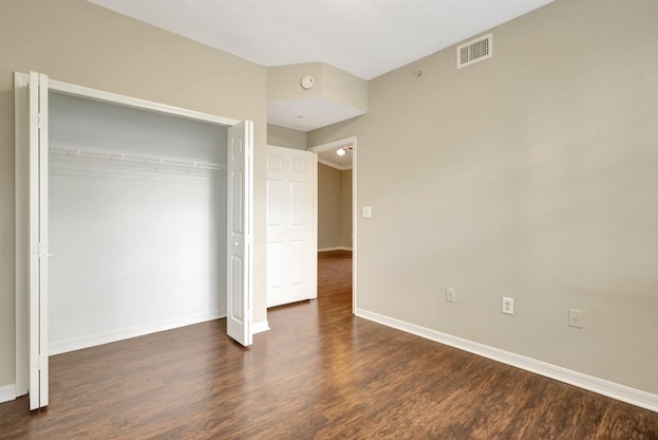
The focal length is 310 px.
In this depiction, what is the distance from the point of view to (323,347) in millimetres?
2972

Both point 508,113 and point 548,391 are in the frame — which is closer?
point 548,391

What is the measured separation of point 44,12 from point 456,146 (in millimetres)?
3415

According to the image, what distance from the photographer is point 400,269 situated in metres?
3.48

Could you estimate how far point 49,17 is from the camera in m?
2.25

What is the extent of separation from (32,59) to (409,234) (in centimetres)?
343

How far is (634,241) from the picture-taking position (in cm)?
206

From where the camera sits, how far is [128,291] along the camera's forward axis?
3.23 metres

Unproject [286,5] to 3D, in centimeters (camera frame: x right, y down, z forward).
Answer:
(-33, -168, 246)

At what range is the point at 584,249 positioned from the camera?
2.25 meters

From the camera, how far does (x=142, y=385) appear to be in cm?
230

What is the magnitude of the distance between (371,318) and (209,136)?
2.95 metres

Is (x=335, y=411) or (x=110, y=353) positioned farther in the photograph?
(x=110, y=353)

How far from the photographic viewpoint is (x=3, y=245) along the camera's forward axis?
6.98 feet

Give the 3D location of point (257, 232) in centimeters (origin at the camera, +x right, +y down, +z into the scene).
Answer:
(-78, 13, 339)

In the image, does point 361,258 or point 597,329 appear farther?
point 361,258

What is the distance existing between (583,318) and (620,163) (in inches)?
44.2

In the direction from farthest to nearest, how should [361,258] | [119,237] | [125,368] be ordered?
[361,258] → [119,237] → [125,368]

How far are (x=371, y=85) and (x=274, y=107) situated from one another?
3.94 ft

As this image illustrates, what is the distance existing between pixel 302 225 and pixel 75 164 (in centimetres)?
266

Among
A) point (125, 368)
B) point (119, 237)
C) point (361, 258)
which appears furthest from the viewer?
point (361, 258)

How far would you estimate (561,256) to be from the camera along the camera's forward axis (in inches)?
92.9

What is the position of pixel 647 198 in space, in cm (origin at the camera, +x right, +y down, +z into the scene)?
(207, -14, 201)
